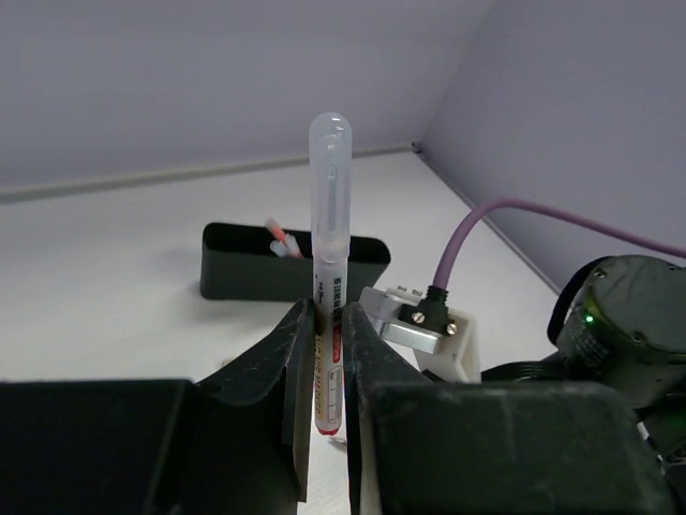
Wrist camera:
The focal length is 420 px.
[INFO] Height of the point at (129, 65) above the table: 6.6 in
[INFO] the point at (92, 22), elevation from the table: 8.5 in
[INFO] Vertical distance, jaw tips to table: 13.4 in
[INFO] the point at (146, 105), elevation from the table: 4.2 in
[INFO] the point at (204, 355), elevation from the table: 0.0 in
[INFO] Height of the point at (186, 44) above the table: 7.8 in
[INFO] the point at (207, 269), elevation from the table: 2.4 in
